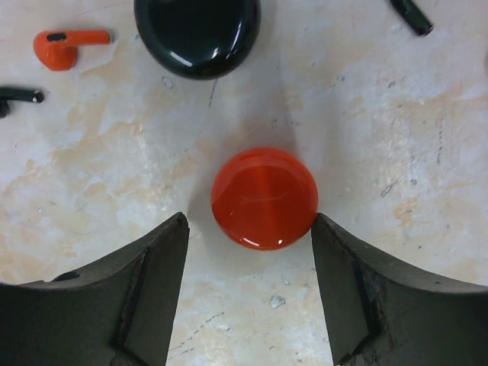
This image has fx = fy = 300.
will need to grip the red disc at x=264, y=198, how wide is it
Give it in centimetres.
4.6cm.
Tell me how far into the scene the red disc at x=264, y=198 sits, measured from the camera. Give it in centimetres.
12.8cm.
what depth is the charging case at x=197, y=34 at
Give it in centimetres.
11.1cm.
